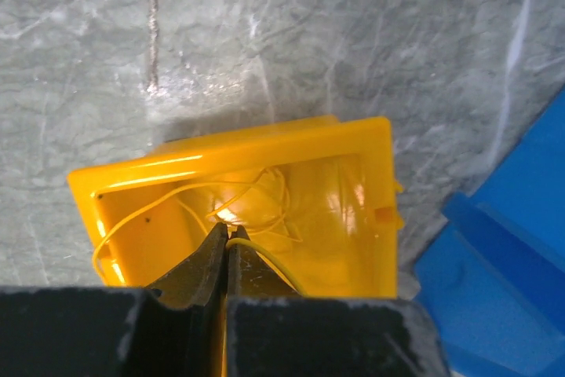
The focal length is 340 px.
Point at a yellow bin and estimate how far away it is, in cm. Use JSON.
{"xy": [353, 150], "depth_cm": 11.4}
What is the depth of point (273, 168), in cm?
19.7
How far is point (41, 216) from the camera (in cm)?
22.9
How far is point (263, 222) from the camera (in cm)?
21.2
